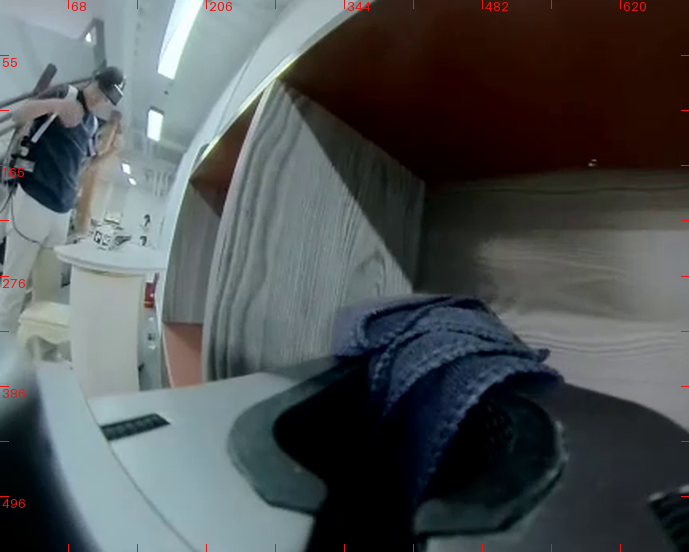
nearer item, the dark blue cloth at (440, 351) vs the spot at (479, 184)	The dark blue cloth at (440, 351).
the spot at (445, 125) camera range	0.099m.
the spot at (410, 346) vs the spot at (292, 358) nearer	The spot at (410, 346).
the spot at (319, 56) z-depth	0.074m.
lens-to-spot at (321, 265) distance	0.125m.
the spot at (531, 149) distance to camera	0.093m.
